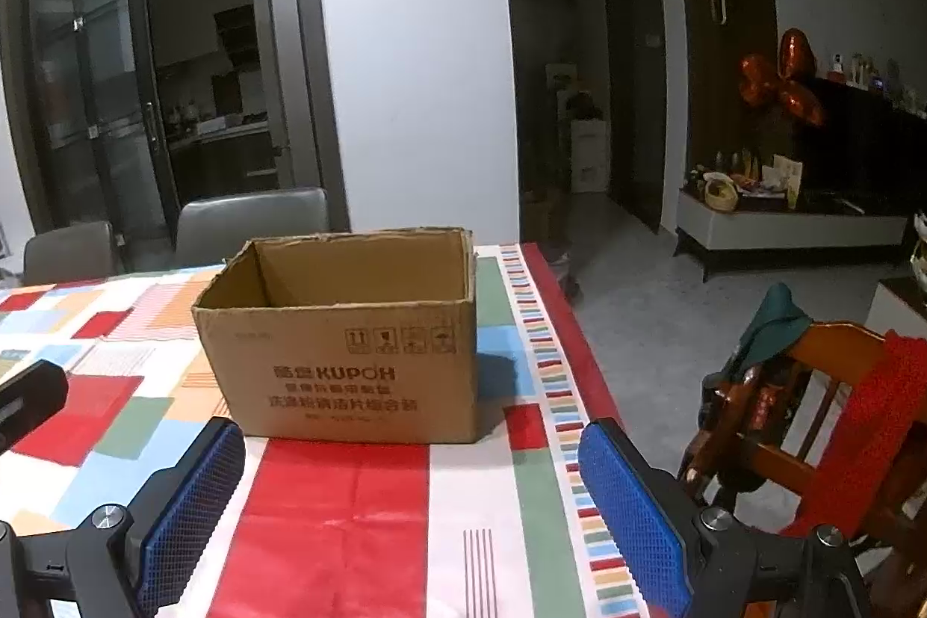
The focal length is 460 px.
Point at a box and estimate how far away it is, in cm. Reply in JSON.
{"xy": [332, 335], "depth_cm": 34.7}
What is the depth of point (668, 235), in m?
2.49
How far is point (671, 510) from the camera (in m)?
0.07
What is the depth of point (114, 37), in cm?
136.7
